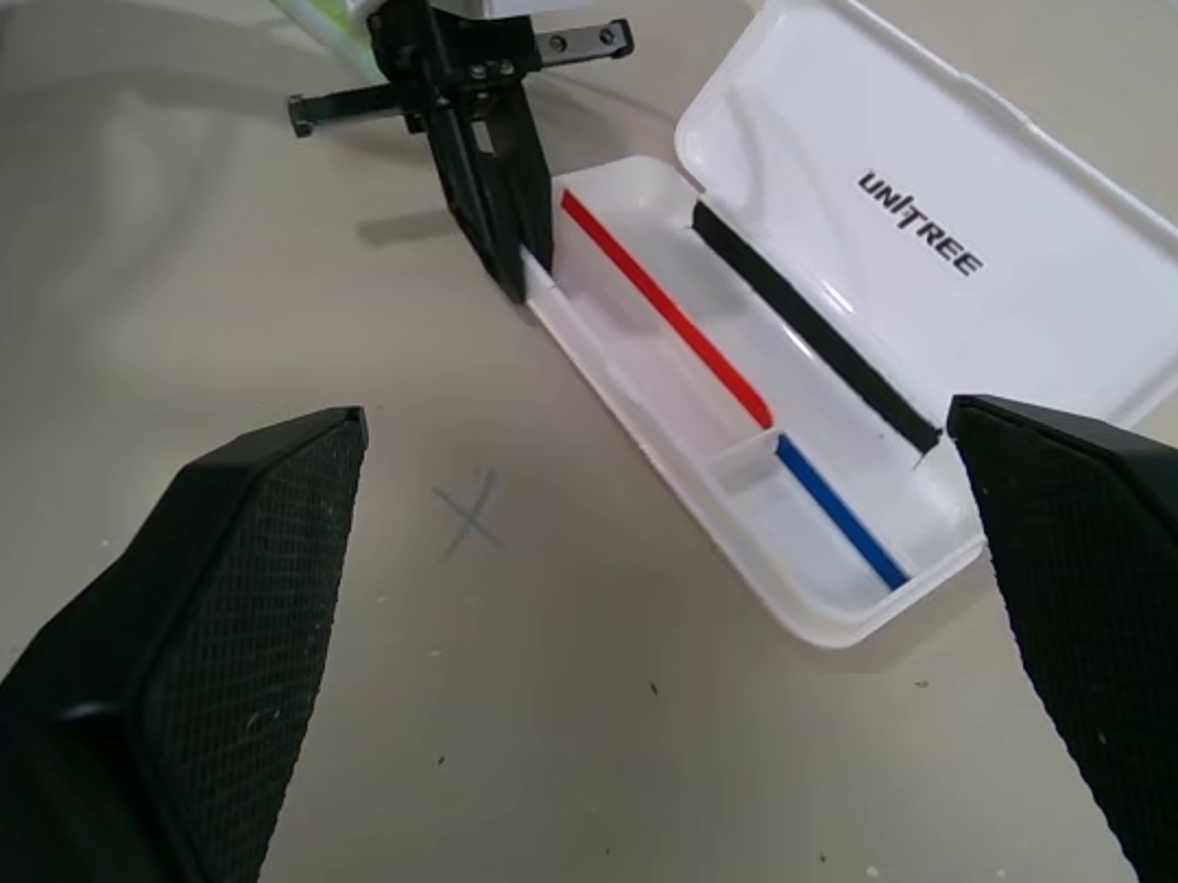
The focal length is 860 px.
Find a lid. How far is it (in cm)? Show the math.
Location: (976, 260)
Endpoints: (716, 73), (1157, 401)
Size in the image = √((1157 − 716)² + (401 − 73)²) = 550 px
Actual size ≈ 19.0 cm
Distance = focal length × actual size ÷ size in the image = 860 × 19.0 ÷ 550 = 29.7 cm
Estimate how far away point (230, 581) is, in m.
0.07
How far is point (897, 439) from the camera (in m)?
0.30
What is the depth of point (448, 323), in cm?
29.8
